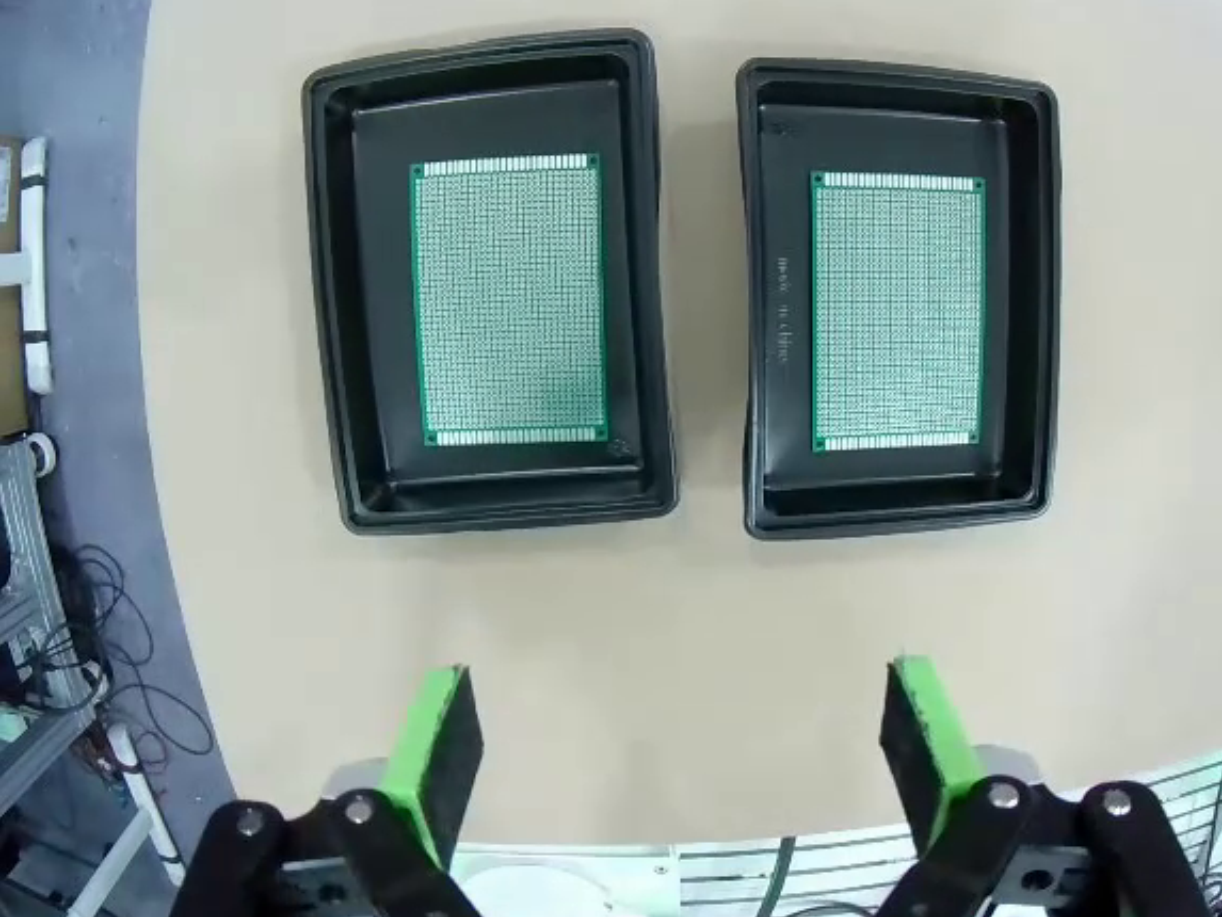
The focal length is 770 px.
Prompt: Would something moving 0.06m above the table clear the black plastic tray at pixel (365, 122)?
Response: yep

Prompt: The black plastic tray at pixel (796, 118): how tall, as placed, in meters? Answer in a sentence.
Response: The black plastic tray at pixel (796, 118) rises 0.032m from the table.

